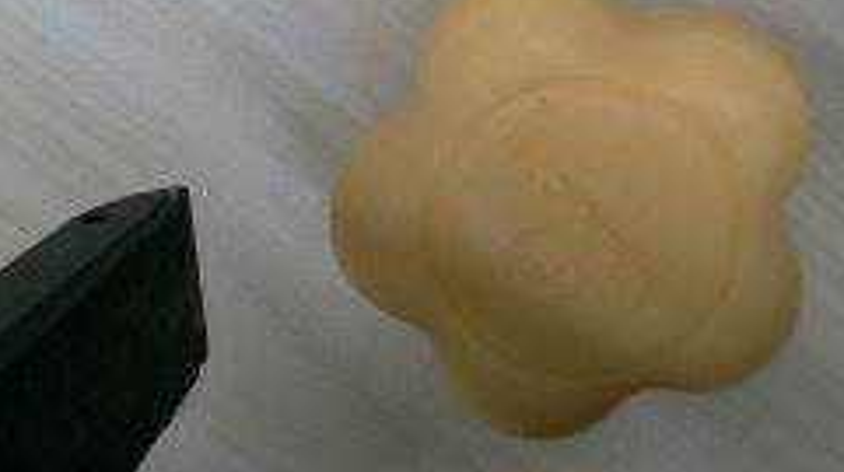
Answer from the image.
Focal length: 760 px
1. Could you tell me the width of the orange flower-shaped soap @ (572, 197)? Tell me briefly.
Around 6.0 centimetres, I'd say.
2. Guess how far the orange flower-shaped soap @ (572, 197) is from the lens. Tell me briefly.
Close to 9.4 centimetres.
